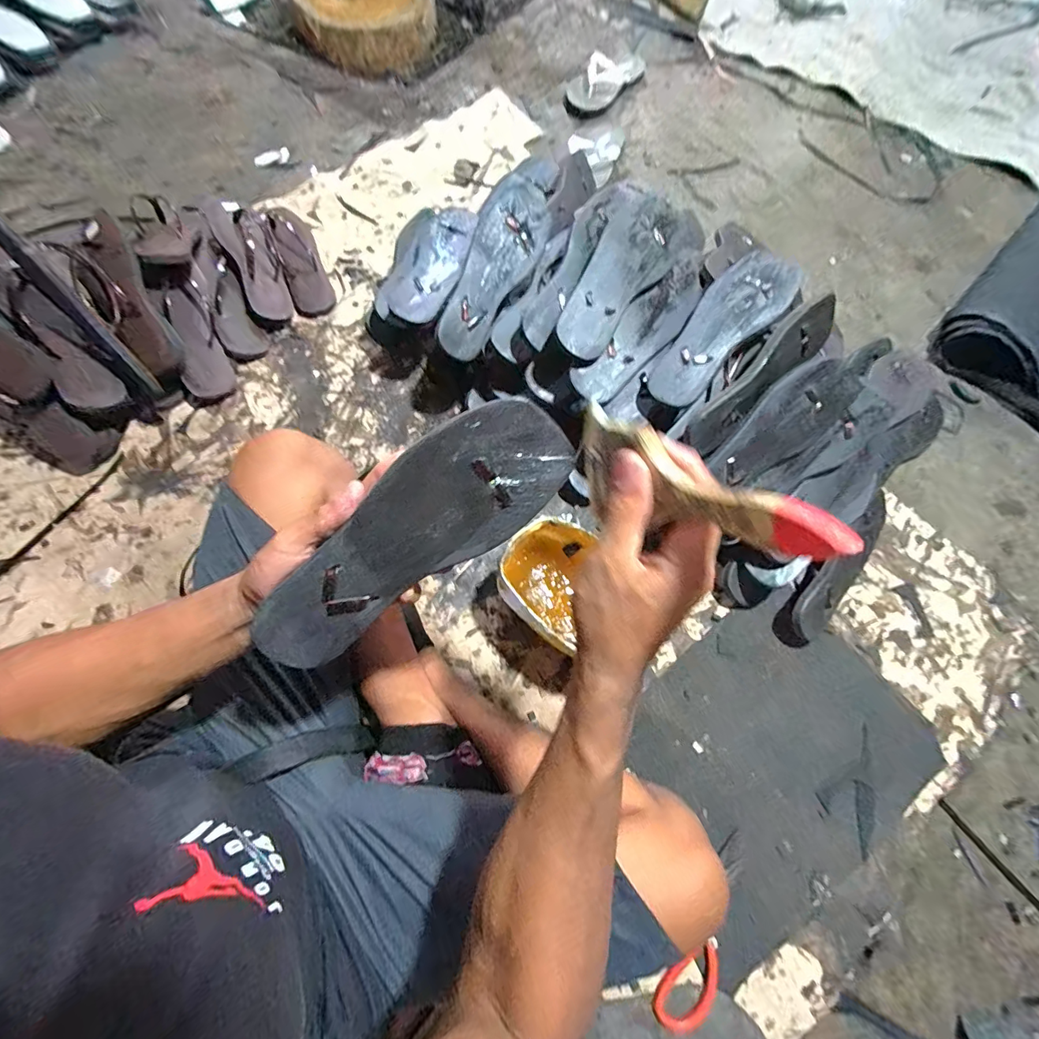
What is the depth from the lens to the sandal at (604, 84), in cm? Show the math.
Edges: (570, 114), (635, 54)
Actual size parallel to the image plane ≈ 20.2 cm
Size in the image = √((635 − 570)² + (114 − 54)²) = 88 px
Focal length ≈ 460 px
Depth = focal length × actual size ÷ size in the image = 460 × 20.2 ÷ 88 = 105.6 cm
